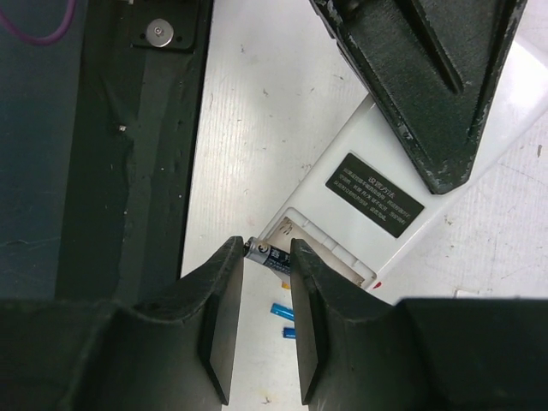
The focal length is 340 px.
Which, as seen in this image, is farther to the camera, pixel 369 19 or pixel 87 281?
pixel 87 281

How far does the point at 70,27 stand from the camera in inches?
14.24

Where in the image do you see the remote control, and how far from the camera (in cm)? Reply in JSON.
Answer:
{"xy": [329, 210], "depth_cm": 14.2}

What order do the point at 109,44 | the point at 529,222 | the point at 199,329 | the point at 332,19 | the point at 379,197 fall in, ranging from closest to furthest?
1. the point at 199,329
2. the point at 332,19
3. the point at 379,197
4. the point at 529,222
5. the point at 109,44

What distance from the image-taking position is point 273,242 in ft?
0.511

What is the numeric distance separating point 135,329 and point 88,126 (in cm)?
38.2

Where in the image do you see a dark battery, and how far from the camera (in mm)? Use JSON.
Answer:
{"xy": [269, 255], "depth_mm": 150}

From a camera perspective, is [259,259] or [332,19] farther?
[259,259]

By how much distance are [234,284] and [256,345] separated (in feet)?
0.869

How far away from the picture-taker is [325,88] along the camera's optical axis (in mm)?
345

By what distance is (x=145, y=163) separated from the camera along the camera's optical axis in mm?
358

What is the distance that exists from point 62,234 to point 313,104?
0.303 meters

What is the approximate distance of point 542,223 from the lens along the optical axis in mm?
331

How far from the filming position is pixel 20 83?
1.201 ft

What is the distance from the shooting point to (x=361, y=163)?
0.134 m

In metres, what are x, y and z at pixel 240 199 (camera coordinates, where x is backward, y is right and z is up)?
(-0.352, -0.033, 0.005)

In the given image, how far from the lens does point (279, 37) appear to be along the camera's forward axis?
1.144 feet

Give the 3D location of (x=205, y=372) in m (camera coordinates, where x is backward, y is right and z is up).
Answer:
(-0.069, -0.014, -0.035)

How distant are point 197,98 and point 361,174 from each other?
268mm
